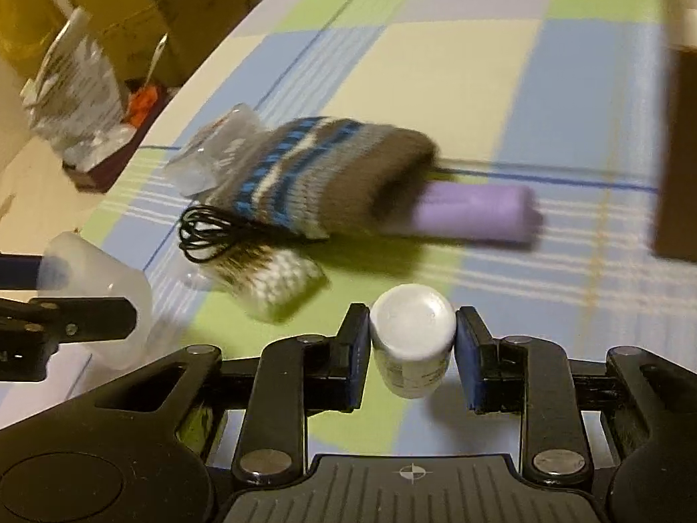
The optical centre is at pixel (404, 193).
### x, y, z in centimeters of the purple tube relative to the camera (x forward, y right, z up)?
(25.9, 1.9, -0.6)

